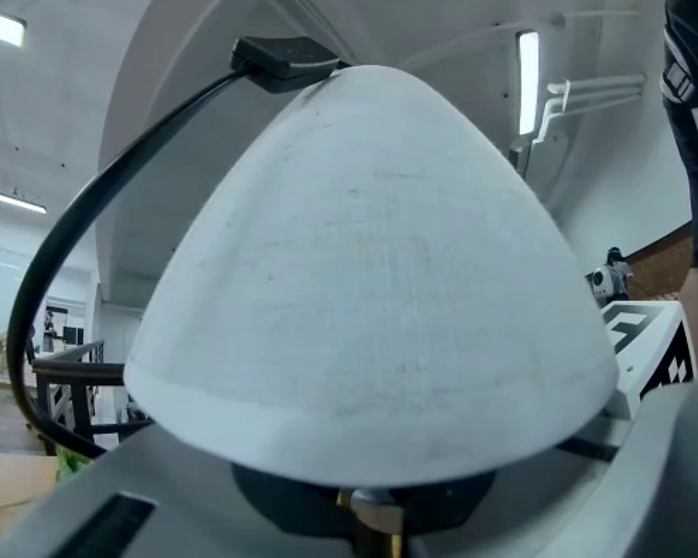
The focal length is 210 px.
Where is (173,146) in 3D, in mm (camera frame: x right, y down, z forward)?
(-2569, -1906, 2283)

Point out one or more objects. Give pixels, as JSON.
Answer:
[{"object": "shade", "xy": [372, 338]}]

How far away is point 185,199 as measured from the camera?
10.605ft

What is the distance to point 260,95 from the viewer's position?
2.028 metres

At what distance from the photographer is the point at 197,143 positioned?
238.2 centimetres

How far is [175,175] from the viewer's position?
107.62 inches

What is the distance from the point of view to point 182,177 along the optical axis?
2806 mm

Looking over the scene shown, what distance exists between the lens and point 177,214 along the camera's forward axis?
345.0 centimetres

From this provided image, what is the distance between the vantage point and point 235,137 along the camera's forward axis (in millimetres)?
2478

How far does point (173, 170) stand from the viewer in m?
2.626
